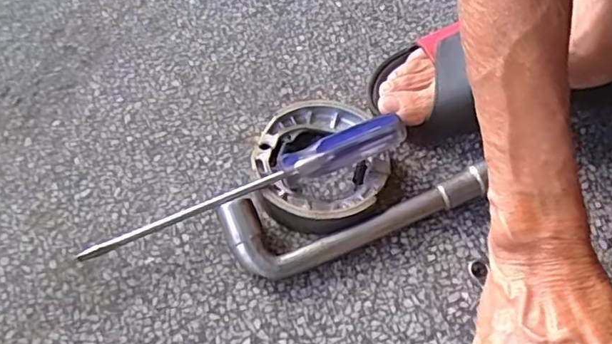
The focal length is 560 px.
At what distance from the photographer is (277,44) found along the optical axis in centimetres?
50.9

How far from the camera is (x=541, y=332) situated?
28.1 cm

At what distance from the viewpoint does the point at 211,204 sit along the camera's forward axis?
1.261 feet

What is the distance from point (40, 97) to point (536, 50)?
1.257ft

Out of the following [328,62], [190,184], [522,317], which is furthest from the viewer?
[328,62]

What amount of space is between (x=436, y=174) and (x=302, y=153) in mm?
112

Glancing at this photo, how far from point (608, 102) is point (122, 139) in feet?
1.334

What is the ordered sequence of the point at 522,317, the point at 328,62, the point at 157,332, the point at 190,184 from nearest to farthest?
the point at 522,317
the point at 157,332
the point at 190,184
the point at 328,62

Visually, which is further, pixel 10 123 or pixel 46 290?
pixel 10 123

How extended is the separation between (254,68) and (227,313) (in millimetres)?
219

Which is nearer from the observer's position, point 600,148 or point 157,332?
point 157,332

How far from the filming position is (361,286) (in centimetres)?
38.3

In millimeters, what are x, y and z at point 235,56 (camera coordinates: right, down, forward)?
(-62, -102, 498)

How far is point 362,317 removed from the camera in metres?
0.371

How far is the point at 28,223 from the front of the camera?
1.326 ft

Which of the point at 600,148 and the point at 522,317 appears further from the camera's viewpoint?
the point at 600,148

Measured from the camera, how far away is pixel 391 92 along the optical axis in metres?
0.439

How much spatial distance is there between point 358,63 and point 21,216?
297mm

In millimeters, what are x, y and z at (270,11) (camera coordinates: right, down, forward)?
(-33, -151, 531)

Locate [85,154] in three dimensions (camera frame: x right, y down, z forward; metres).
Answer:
(-0.171, -0.013, 0.437)

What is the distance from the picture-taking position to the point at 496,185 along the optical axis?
30.1 centimetres

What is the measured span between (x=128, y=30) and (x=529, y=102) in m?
0.369

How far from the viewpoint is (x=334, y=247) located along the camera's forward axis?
15.00 inches
